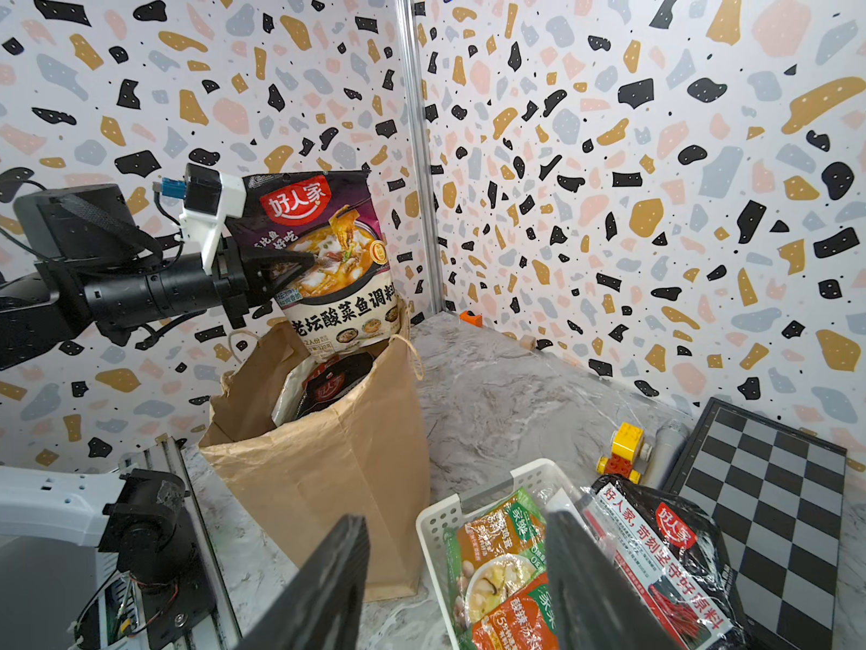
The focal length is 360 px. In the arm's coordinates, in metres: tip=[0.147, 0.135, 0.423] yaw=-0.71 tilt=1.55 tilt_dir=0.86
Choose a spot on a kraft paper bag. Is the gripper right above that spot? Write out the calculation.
Kraft paper bag: pixel (340, 461)
Spot straight below the gripper: below the picture
Error right in the picture ≈ -0.130 m
Error up in the picture ≈ 0.198 m
Picture right, in the arm's axes = (cos(yaw), sin(yaw)) = (cos(-0.71), sin(-0.71)) = (0.758, -0.652)
Picture up, in the arm's axes = (-sin(yaw), cos(yaw)) = (0.652, 0.758)
Move = error right × picture right + error up × picture up = -0.130 × (0.758, -0.652) + 0.198 × (0.652, 0.758) = (0.031, 0.235) m
New position = tip + move = (0.147, 0.135) + (0.031, 0.235) = (0.178, 0.370) m
Length of the move = √(0.031² + 0.235²) = 0.237 m
Lined up (within 0.02 m)? 0.237 ≥ 0.02, so no
